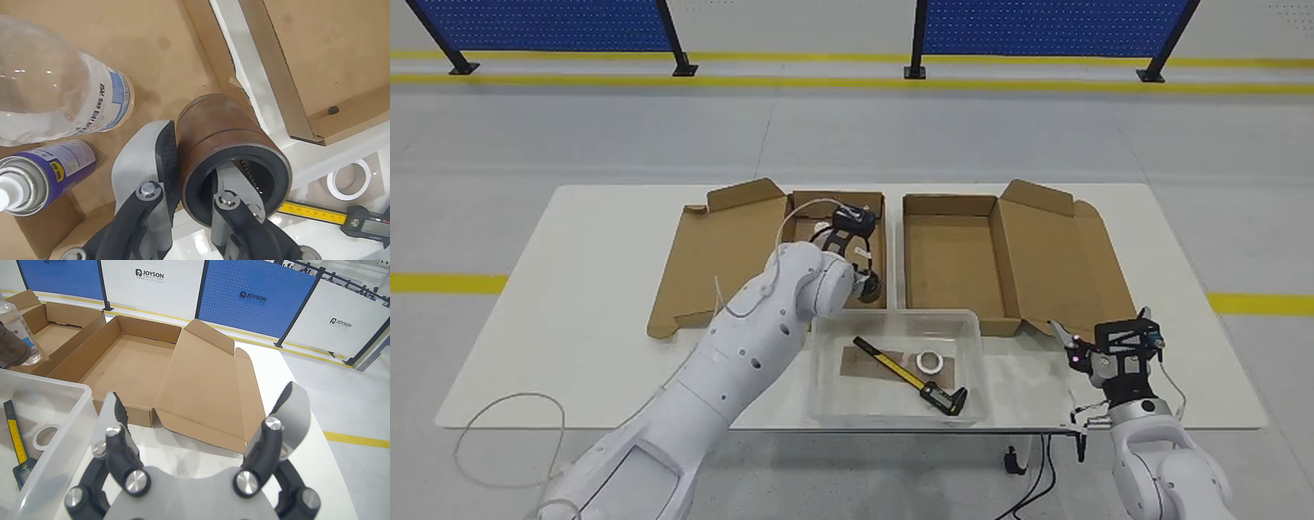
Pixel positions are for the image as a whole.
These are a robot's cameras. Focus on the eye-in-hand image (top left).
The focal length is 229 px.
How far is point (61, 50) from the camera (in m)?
0.11
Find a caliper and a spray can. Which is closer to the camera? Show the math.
Caliper: at (364, 219), depth ≈ 24.5 cm
Spray can: at (41, 174), depth ≈ 15.3 cm
Depths: 15.3 < 24.5
Answer: spray can
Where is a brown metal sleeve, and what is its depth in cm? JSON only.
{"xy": [230, 146], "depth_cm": 10.5}
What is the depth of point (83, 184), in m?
0.25
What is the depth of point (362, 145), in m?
0.15
